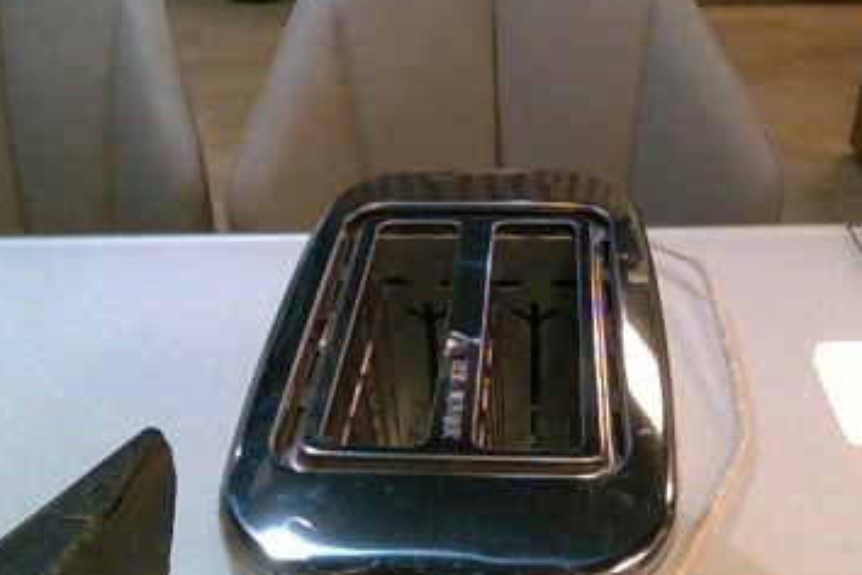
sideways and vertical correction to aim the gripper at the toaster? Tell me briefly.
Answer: Just 2.1 cm to the left and 14.8 cm down.
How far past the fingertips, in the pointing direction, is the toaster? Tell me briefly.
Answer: About 15.3 cm.
